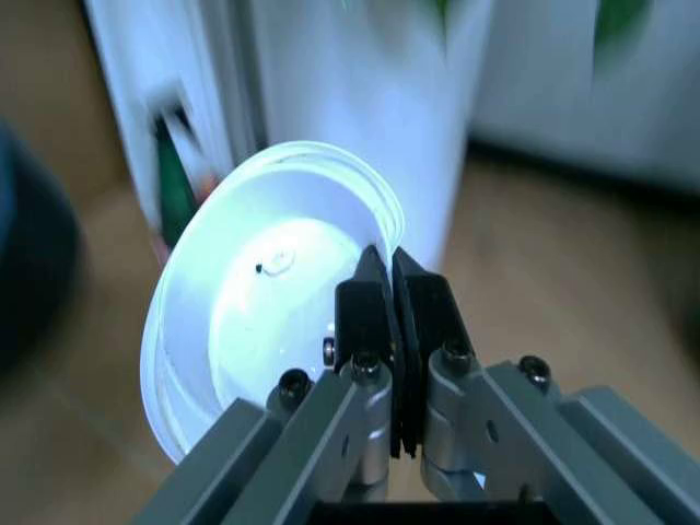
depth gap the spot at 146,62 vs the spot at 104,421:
15.3cm.
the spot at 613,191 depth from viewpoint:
83.8cm.
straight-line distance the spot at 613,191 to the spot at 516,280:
38.7cm.
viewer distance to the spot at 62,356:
56.0cm.
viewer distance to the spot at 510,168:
93.3cm.
